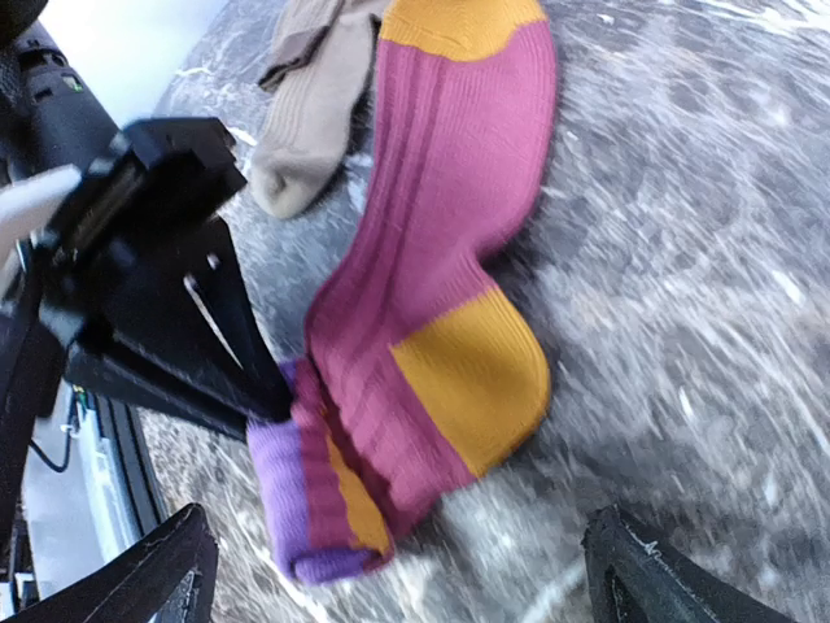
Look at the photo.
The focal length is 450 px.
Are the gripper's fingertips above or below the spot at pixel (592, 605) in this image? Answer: Above.
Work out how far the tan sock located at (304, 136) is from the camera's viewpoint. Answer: 0.211 m.
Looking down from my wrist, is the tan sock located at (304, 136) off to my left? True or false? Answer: True.
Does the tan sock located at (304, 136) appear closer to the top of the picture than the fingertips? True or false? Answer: True.
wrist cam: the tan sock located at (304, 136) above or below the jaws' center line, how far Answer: Up: 0.077 m.
